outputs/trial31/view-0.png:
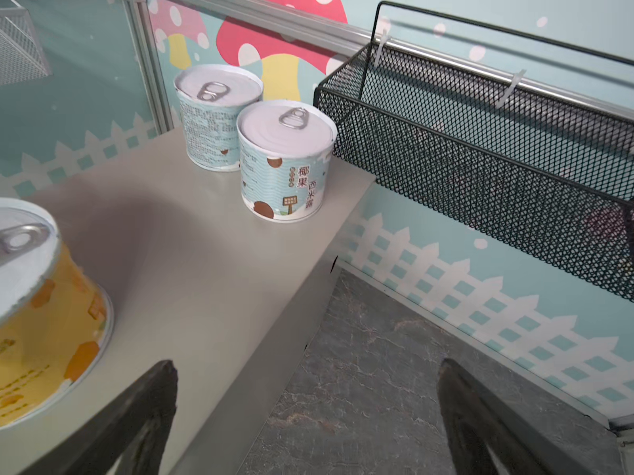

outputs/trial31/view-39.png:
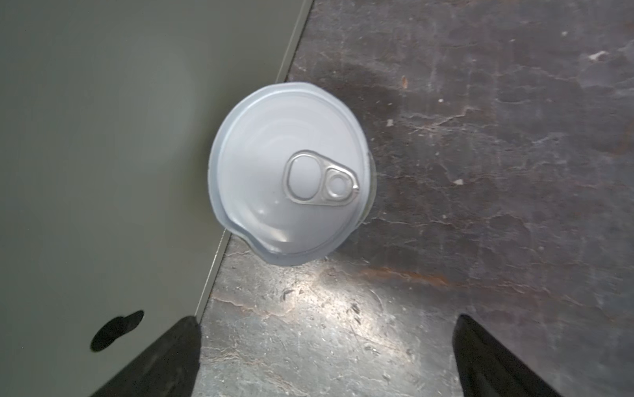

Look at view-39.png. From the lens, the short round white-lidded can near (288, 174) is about 11.7 cm away.
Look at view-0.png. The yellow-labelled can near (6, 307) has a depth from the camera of 9.0 cm.
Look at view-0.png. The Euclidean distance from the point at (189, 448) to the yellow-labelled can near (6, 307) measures 9.3 cm.
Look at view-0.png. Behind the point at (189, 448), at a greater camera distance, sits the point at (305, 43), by 31.3 cm.
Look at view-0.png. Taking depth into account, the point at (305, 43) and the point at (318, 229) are 37.2 cm apart.
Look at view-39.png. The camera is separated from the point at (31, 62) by 6.9 cm.
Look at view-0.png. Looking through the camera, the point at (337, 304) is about 58.2 cm away.
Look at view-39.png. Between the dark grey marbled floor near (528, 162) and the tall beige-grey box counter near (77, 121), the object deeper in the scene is the dark grey marbled floor.
